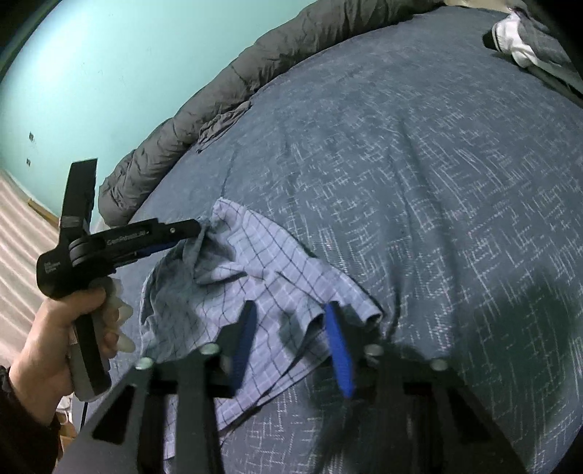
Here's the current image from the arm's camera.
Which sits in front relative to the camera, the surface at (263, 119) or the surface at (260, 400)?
surface at (260, 400)
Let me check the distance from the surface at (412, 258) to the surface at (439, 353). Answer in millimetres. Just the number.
54
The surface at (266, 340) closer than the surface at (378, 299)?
no
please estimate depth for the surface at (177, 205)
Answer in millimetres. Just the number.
433
